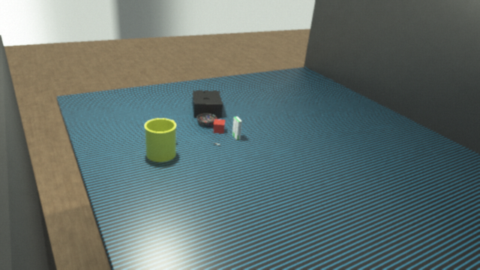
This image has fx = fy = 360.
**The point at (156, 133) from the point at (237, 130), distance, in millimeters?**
257

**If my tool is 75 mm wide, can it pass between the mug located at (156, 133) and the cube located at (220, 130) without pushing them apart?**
Yes.

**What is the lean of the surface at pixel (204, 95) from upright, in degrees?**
88

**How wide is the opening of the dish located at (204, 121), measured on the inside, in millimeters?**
58

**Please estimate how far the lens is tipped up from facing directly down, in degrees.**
61

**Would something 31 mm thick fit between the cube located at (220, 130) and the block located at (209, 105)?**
Yes.

